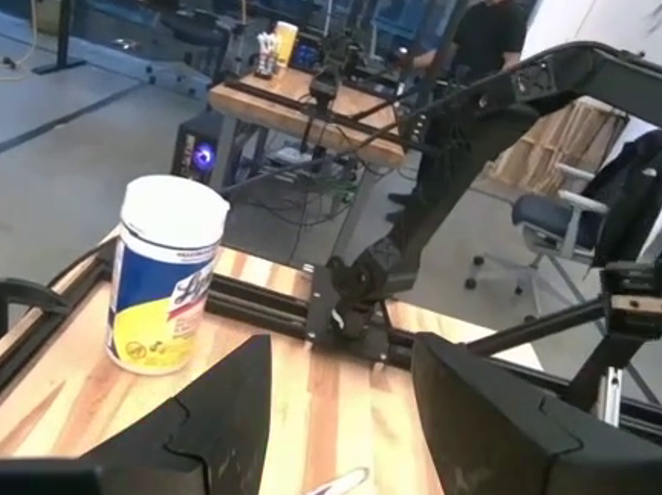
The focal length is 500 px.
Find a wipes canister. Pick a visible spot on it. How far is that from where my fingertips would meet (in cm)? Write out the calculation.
Where the fingertips would meet: pixel (348, 343), depth: about 11.0 cm
Wipes canister: pixel (171, 216), depth: about 49.1 cm
Forward = object depth - fingertip depth = 49.1 - 11.0 = 38.1 cm
Right of the fingertips: about -14.0 cm
Down from the fingertips: about -5.9 cm
Straight-line distance = sqrt(forward^2 + right^2 + down^2) = sqrt(38.1^2 + (-14.0)^2 + (-5.9)^2) = 41.0 cm
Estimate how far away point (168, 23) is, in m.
3.94
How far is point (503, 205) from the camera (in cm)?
460.4
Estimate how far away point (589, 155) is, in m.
4.62
